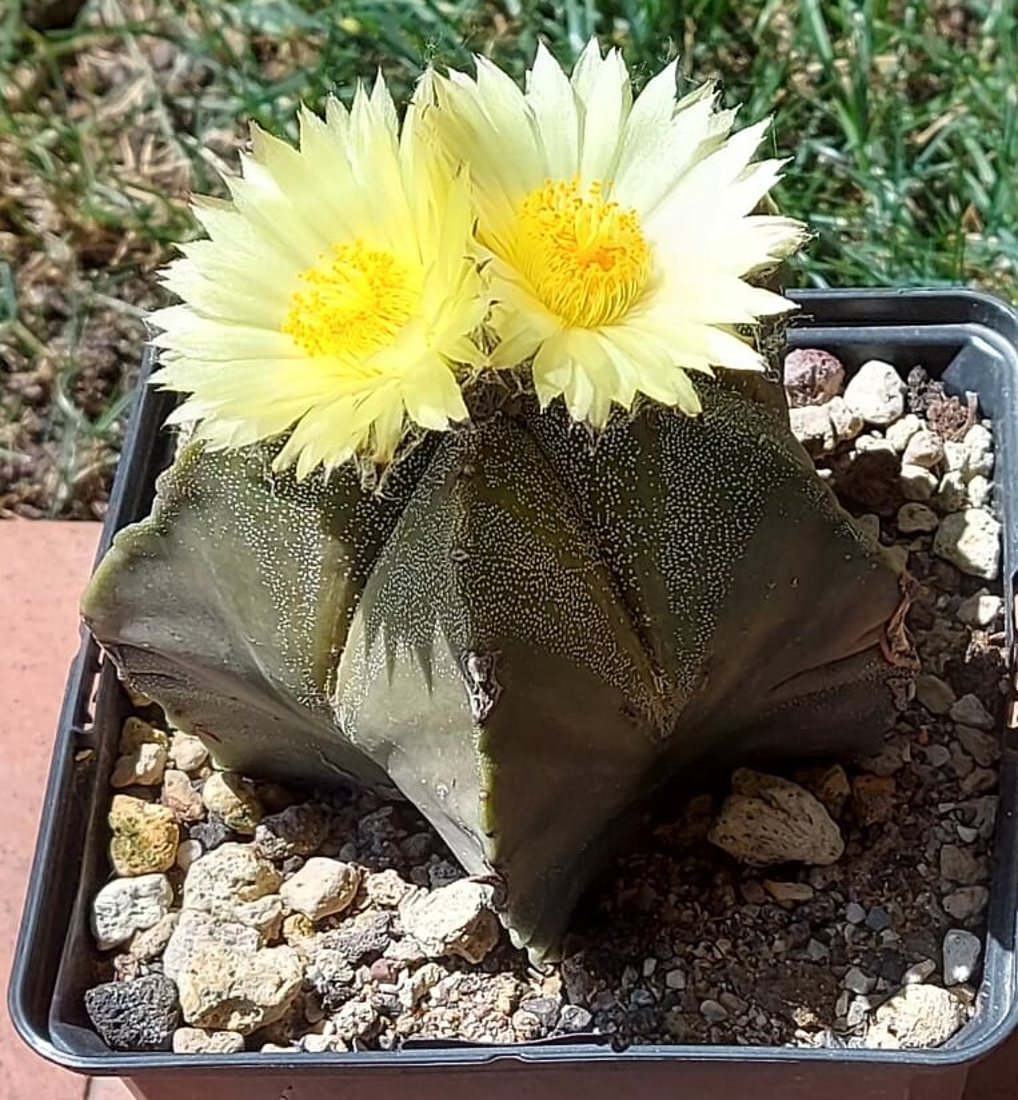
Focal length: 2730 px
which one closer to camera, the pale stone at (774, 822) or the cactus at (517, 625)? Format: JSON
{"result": "cactus"}
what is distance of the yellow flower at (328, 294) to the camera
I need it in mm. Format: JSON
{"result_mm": 328}
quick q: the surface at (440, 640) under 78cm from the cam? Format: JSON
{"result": true}
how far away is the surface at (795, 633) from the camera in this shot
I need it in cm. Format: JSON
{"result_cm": 36.2}
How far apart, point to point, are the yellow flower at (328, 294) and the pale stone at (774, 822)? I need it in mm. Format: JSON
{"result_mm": 108}
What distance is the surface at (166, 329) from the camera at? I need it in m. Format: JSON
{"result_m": 0.338}
